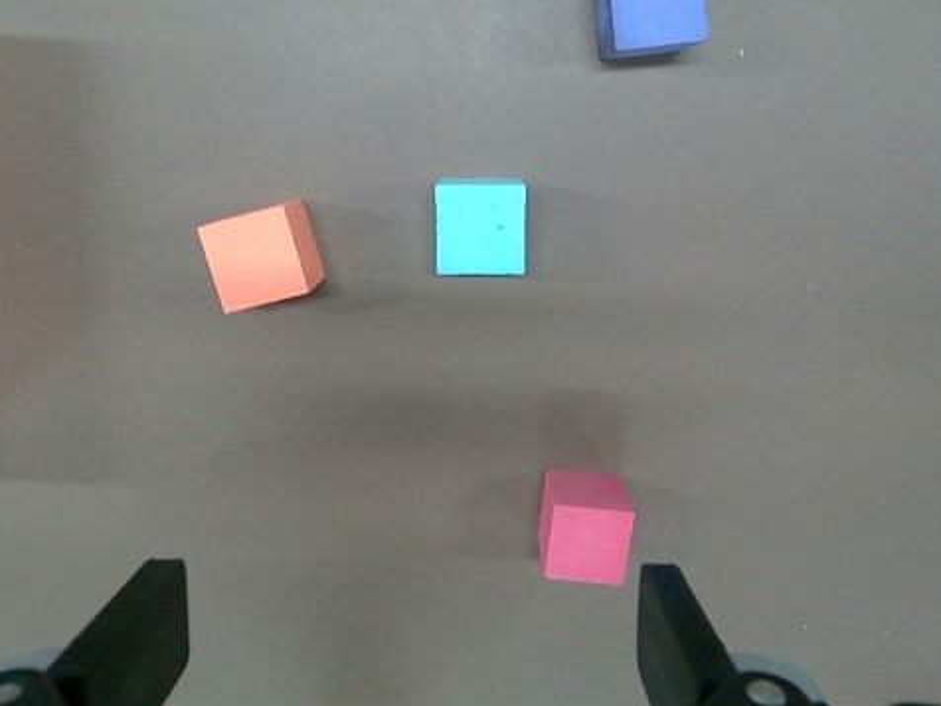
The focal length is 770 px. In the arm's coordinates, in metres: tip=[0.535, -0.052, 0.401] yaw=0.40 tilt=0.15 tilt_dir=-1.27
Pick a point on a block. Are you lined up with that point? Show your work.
Block: pixel (588, 509)
Spot straight below the gripper: (456, 263)
Gap right in the image ≈ 0.089 m
Gap up in the image ≈ -0.178 m
Image right, in the arm's axes = (cos(yaw), sin(yaw)) = (cos(0.40), sin(0.40)) = (0.921, 0.389)
Image up, in the arm's axes = (-sin(yaw), cos(yaw)) = (-0.389, 0.921)
Move = gap right × image right + gap up × image up = 0.089 × (0.921, 0.389) + (-0.178) × (-0.389, 0.921) = (0.151, -0.129) m
Goal = tip + move = (0.535, -0.052) + (0.151, -0.129) = (0.686, -0.181) m
Distance to move = √(0.151² + (-0.129)²) = 0.199 m
Lined up (within 0.02 m)? 0.199 ≥ 0.02, so no
